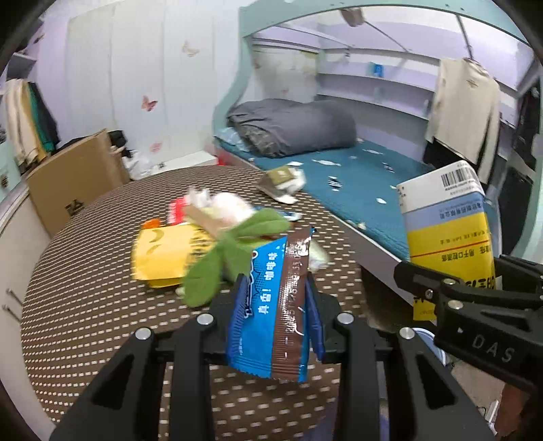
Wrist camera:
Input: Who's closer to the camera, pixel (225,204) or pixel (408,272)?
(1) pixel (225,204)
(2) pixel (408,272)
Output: (2)
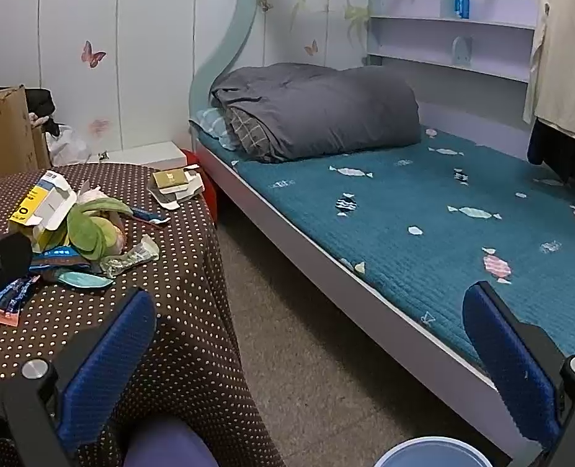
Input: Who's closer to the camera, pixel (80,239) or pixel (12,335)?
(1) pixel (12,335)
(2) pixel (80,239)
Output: (1)
